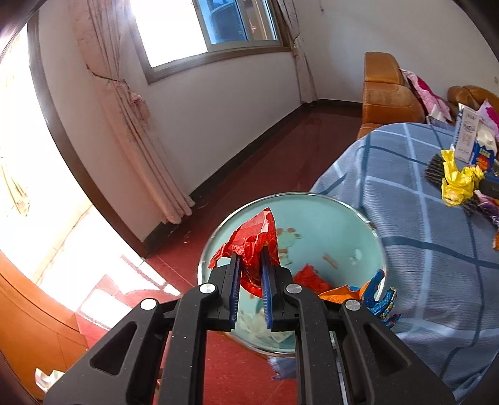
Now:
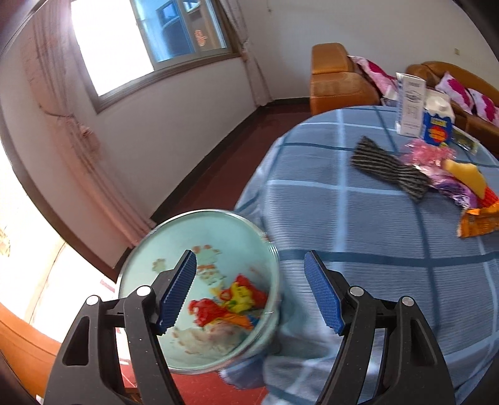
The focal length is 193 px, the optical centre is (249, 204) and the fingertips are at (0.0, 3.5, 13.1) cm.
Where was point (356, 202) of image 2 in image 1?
[431, 207]
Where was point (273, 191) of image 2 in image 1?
[371, 186]
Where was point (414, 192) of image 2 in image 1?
[468, 207]
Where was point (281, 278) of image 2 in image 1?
[387, 261]
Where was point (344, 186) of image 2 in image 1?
[421, 192]
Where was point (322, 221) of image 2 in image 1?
[413, 217]
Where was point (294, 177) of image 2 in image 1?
[384, 177]
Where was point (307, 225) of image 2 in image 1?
[404, 218]
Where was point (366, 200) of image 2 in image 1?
[437, 207]
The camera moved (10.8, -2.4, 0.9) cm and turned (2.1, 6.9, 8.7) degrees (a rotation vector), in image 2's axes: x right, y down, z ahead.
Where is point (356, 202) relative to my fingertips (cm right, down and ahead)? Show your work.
Same point in image 1: (431, 207)
Lens distortion: too large to triangulate
Depth: about 20.1 cm
Right of the camera: about 12.4 cm
Down from the camera: about -0.2 cm
From the fingertips = (right, down, depth) - fingertips = (12.4, -0.2, 20.1) - (0.0, 3.5, 13.1) = (12.4, -3.7, 7.0) cm
Between the fingers? no
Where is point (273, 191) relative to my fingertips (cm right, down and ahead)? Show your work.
Same point in image 1: (371, 186)
Lens distortion: too large to triangulate
Depth: about 24.5 cm
Right of the camera = (x - centre x) * depth / focal length = (273 - 249) * 24.5 / 193 = 3.0 cm
Down from the camera = (y - centre y) * depth / focal length = (191 - 204) * 24.5 / 193 = -1.7 cm
From the fingertips = (right, down, depth) - fingertips = (3.0, -1.7, 24.5) - (0.0, 3.5, 13.1) = (3.0, -5.2, 11.4) cm
Between the fingers? no
